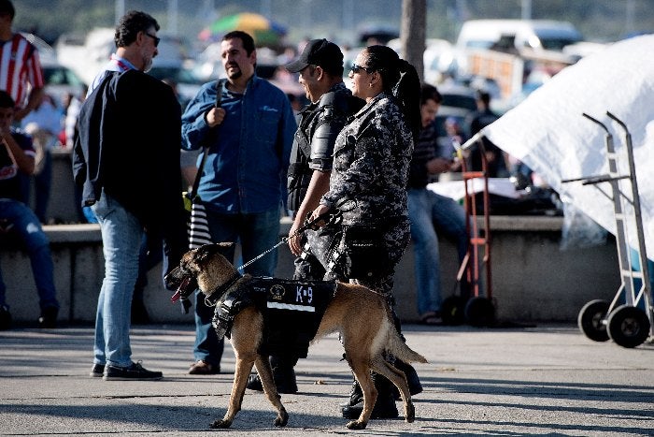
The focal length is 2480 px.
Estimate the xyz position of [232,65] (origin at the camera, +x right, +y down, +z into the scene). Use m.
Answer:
(-0.60, -0.97, 15.77)

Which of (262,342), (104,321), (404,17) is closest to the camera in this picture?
(262,342)

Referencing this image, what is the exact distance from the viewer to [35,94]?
23.1m

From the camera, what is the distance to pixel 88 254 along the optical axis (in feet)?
68.2

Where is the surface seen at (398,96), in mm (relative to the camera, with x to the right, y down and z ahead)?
(366, -621, 12711)

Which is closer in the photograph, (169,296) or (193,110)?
(193,110)

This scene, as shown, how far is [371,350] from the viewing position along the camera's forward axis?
12.4m

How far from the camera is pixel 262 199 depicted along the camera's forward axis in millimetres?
15906

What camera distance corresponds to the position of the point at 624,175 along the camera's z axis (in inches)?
714

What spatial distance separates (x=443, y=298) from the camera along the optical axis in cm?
2205

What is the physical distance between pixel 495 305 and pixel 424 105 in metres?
1.95

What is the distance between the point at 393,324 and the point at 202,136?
3603mm

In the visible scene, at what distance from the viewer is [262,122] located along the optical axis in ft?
52.2

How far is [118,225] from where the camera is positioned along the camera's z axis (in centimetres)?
1512

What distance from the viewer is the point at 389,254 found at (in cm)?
1270

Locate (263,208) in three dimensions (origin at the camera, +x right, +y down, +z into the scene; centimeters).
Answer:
(-40, -7, 1593)

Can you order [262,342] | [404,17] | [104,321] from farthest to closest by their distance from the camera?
[404,17] > [104,321] > [262,342]

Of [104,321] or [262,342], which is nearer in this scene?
[262,342]

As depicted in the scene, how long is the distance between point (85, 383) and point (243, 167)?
1.84 metres

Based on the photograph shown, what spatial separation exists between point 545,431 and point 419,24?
11.7 m

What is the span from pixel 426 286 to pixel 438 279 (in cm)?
14

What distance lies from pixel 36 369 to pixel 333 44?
131 inches

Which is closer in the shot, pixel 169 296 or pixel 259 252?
pixel 259 252
